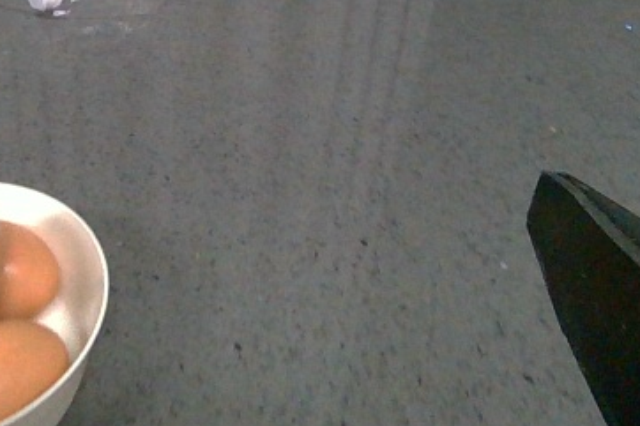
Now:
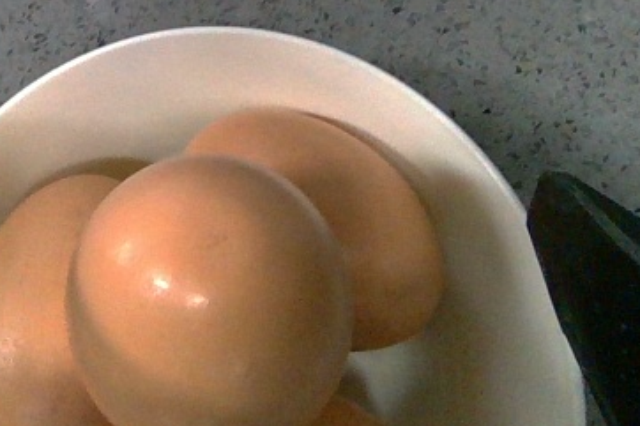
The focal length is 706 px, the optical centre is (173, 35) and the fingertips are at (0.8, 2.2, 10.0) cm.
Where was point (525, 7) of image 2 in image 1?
[94, 177]
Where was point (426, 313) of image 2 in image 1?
[53, 286]
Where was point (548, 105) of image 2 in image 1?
[111, 213]
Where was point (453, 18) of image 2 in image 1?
[58, 189]
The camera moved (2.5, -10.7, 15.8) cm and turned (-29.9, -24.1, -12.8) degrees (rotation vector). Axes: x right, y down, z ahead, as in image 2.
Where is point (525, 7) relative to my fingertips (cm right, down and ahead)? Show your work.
Same point in image 1: (94, 177)
Lens distortion: small
Corrected for the turn = (94, 177) rotated by (29.9, 24.1, 12.8) degrees = (419, -193)
Disparity in y = -193 - 7 = -200 px
Pixels from centre = -193 - 35 = -228 px
Depth = (focal length * move down - pixels from centre * move ahead) / disparity = (706 * (-10.7) - (-228) * 15.8) / (-200) = (-7554.2 - (-3602.4)) / (-200) = -3951.8 / (-200) = 19.8 cm
Right of the camera = (x - centre x) * depth / focal length = (525 - 173) * 19.8 / 706 = 9.9 cm
Down from the camera = (y - centre y) * depth / focal length = (7 - 35) * 19.8 / 706 = -0.8 cm
From the fingertips = (right, down, depth) - fingertips = (9.9, -0.8, 19.8) - (0.8, 2.2, 10.0) = (9.1, -3.0, 9.8) cm
If I closed now, would that point be between the fingertips? no
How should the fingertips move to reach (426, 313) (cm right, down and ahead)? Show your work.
Same point in image 1: (53, 286)
Lens distortion: small
Corrected for the turn = (53, 286) rotated by (29.9, 24.1, 12.8) degrees = (349, -93)
Disparity in y = -93 - 313 = -406 px
Pixels from centre = -93 - 35 = -128 px
Depth = (focal length * move down - pixels from centre * move ahead) / disparity = (706 * (-10.7) - (-128) * 15.8) / (-406) = (-7554.2 - (-2022.4)) / (-406) = -5531.8 / (-406) = 13.6 cm
Right of the camera = (x - centre x) * depth / focal length = (426 - 173) * 13.6 / 706 = 4.9 cm
Down from the camera = (y - centre y) * depth / focal length = (313 - 35) * 13.6 / 706 = 5.4 cm
From the fingertips = (right, down, depth) - fingertips = (4.9, 5.4, 13.6) - (0.8, 2.2, 10.0) = (4.1, 3.2, 3.6) cm
If I closed now, would that point be between the fingertips? no
